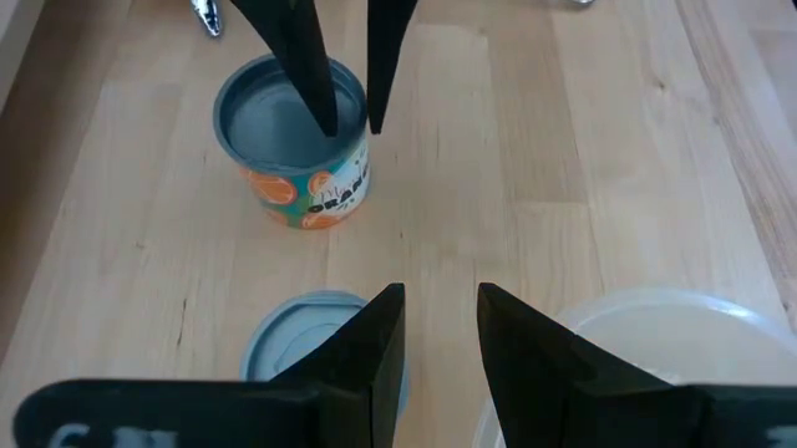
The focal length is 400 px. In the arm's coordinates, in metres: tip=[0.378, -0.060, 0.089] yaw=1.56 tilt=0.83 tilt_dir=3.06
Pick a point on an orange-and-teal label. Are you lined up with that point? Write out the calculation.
Orange-and-teal label: at (305, 187)
Going straight down, the gripper lands at: (410, 355)
Offset right in the image: about -0.049 m
Offset up in the image: about 0.060 m
Image right, in the arm's axes = (cos(yaw), sin(yaw)) = (cos(1.56), sin(1.56)) = (0.011, 1.000)
Image up, in the arm's axes = (-sin(yaw), cos(yaw)) = (-1.000, 0.011)
Move = offset right * image right + offset up * image up = -0.049 * (0.011, 1.000) + 0.060 * (-1.000, 0.011) = (-0.061, -0.048) m
Goal = tip + move = (0.378, -0.060) + (-0.061, -0.048) = (0.317, -0.108) m
Length of the move = sqrt((-0.061)^2 + (-0.048)^2) = 0.078 m
Lined up (within 0.02 m)? 0.078 >= 0.02, so no
